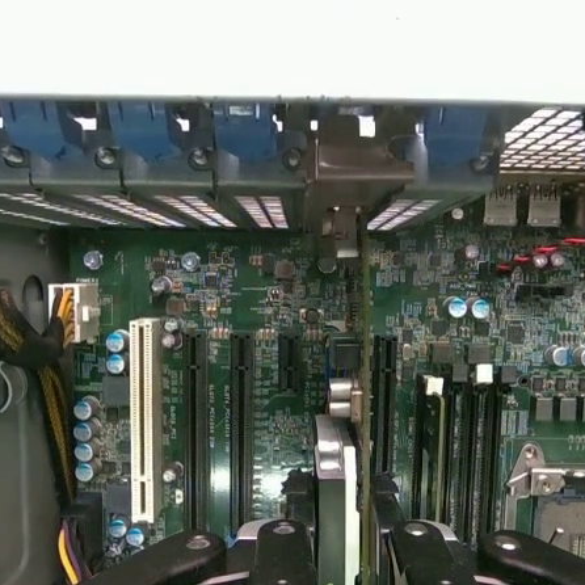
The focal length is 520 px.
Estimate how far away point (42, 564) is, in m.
0.214
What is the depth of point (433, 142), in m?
0.103
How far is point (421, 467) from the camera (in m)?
0.226
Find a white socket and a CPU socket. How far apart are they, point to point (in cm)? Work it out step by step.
White socket: at (138, 420), depth ≈ 21.5 cm
CPU socket: at (581, 504), depth ≈ 23.1 cm
Offset in the image plane ≈ 19.8 cm
Depth offset = 23.1 - 21.5 = 1.6 cm
Straight-line distance = √(offset in the image plane² + depth offset²) = √(19.8² + 1.6²) = 19.9 cm
